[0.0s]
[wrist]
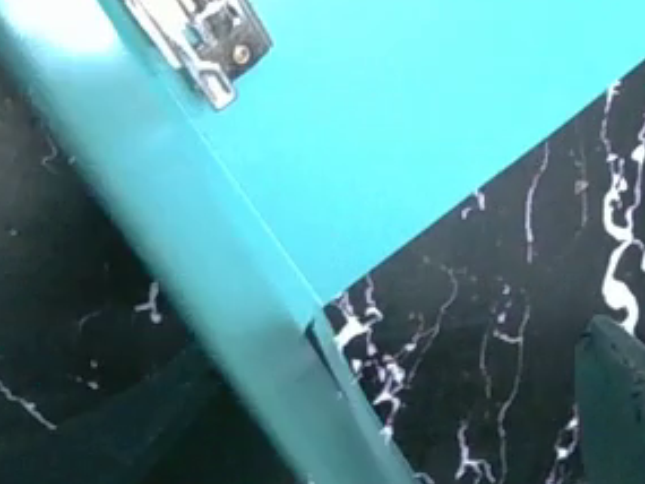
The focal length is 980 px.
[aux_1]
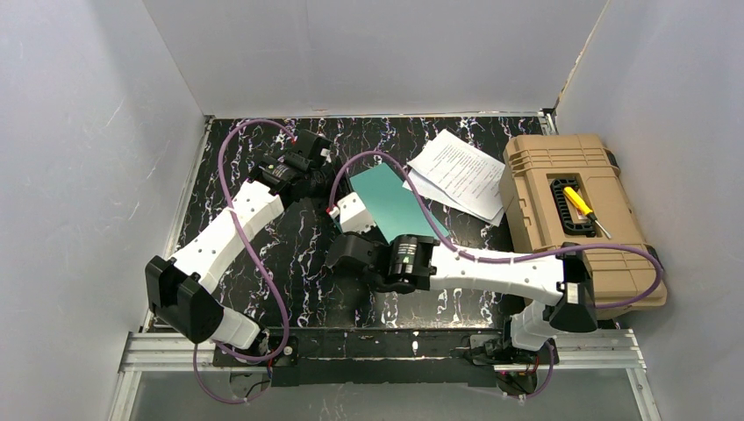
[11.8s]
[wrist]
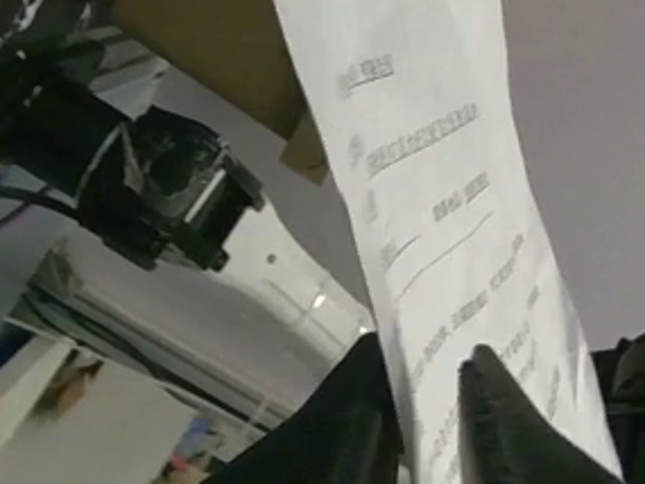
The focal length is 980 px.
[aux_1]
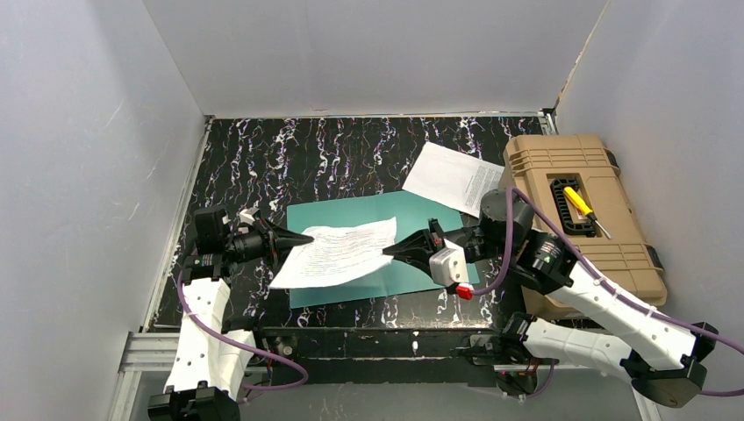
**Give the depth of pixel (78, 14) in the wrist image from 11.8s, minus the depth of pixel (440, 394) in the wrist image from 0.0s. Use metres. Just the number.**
0.214

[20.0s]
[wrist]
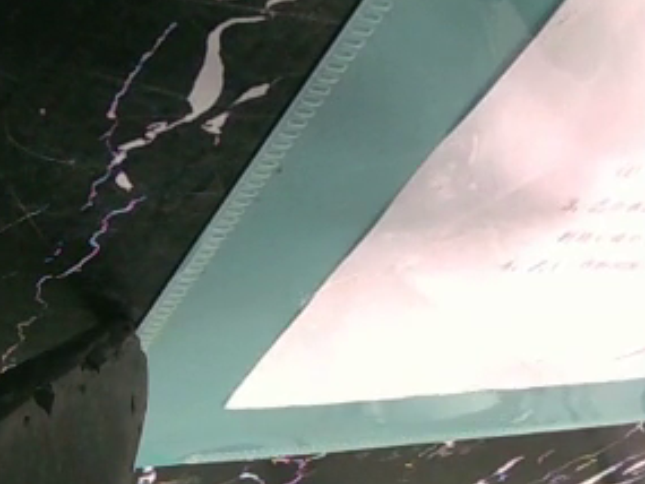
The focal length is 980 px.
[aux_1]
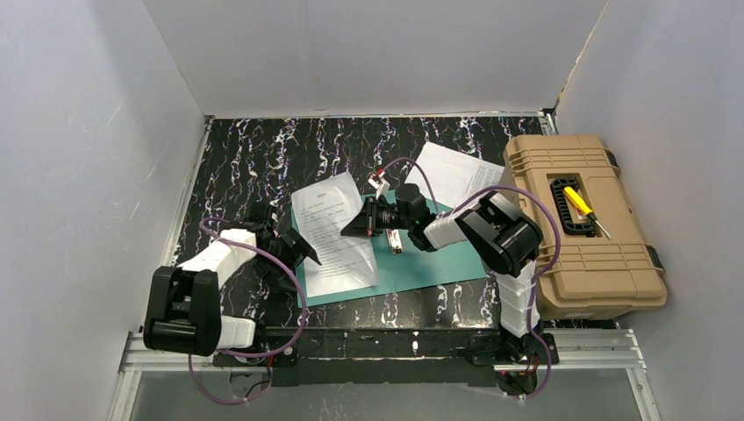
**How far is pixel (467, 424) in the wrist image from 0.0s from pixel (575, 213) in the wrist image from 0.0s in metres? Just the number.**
0.107

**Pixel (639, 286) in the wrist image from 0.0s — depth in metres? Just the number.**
0.449

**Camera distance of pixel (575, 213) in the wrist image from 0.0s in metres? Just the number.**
0.413

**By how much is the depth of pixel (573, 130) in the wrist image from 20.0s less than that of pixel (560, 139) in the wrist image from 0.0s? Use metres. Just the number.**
0.256

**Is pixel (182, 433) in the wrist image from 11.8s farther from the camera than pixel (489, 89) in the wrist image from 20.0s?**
Yes

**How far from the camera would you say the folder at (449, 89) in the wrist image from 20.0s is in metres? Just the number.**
0.121

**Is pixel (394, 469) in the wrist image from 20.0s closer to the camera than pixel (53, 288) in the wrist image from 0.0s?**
Yes

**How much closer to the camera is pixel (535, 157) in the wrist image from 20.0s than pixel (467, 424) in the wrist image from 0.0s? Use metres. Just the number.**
0.300

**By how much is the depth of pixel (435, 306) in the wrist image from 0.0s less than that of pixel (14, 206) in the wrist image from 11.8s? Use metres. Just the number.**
0.317

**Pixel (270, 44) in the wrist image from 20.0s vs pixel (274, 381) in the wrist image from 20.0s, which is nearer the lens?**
pixel (270, 44) in the wrist image from 20.0s

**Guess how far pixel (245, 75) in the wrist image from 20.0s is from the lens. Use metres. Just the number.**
0.110

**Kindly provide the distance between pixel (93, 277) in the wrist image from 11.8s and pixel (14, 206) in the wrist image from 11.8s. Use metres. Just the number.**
0.238

